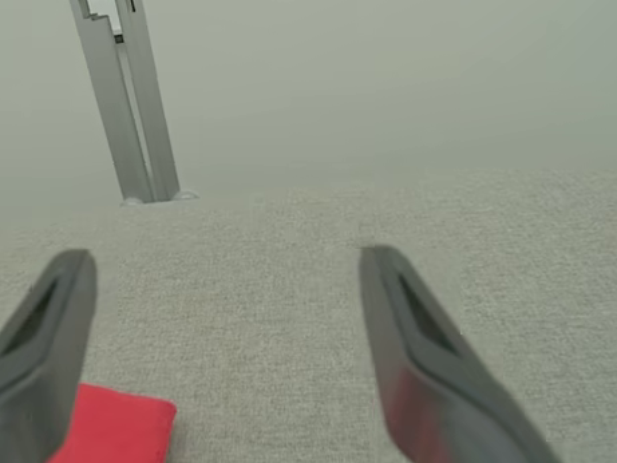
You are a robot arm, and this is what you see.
Tell me if the spot at pixel [15, 185] is farther away than the spot at pixel [532, 252]. Write 1 for yes and 0 for no.
1
Hey, which is nearer the camera, the spot at pixel [522, 185] or the spot at pixel [12, 34]?
spot at pixel [522, 185]
distance camera the spot at pixel [158, 22]
[metres]
0.717
Is the spot at pixel [216, 412] less than 0.2 m from the camera? Write 1 for yes and 0 for no.
0
Work out how far the spot at pixel [4, 376] is from the camera's viewpoint. [metres]
0.078
what is distance between the spot at pixel [12, 34] and the spot at pixel [15, 185]
[metres]
0.194
